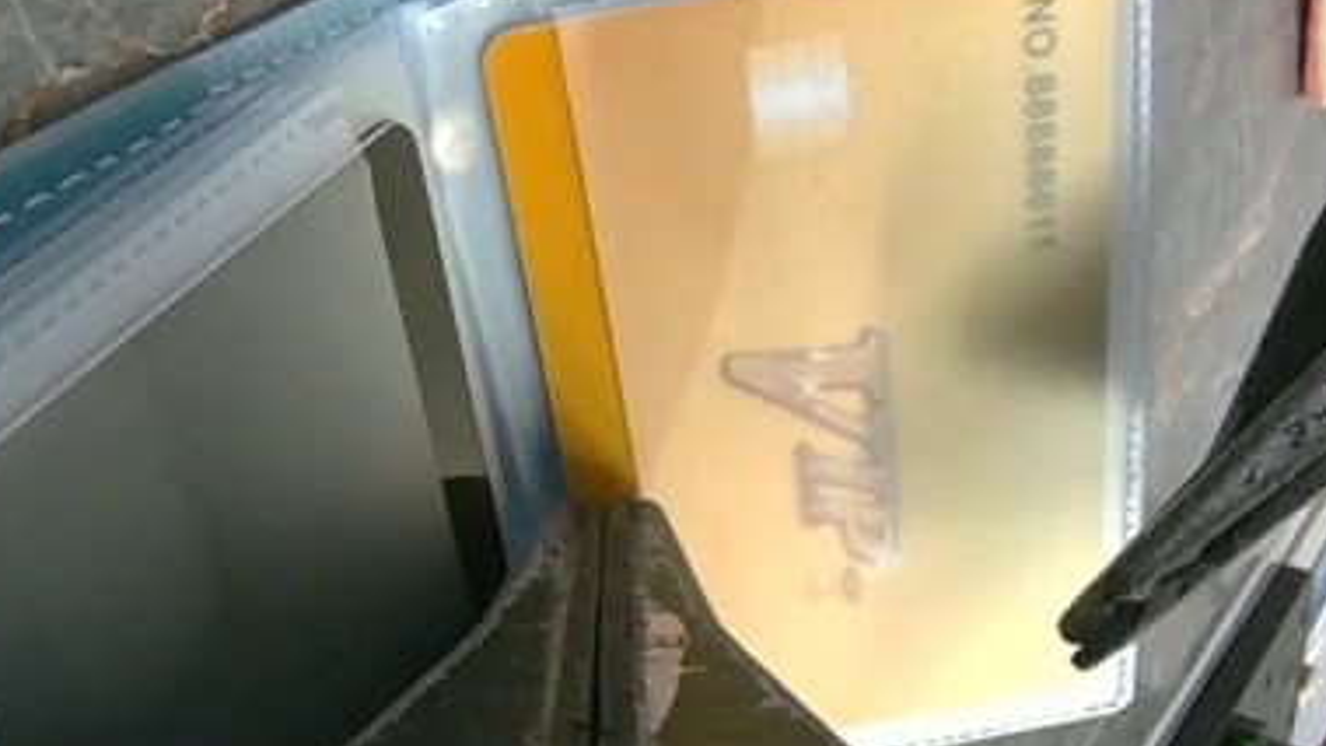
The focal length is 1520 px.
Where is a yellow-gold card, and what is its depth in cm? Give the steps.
Pixel: (816, 166)
Edge pixels: (554, 400), (1115, 318)
Size in pixels = √((1115 - 554)² + (400 - 318)²) = 567 px
True size ≈ 5.3 cm
Depth = focal length · true size / size in pixels = 1520 · 5.3 / 567 = 14.2 cm
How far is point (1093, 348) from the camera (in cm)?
14.3
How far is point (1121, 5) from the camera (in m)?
0.126
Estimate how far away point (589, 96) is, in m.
0.127
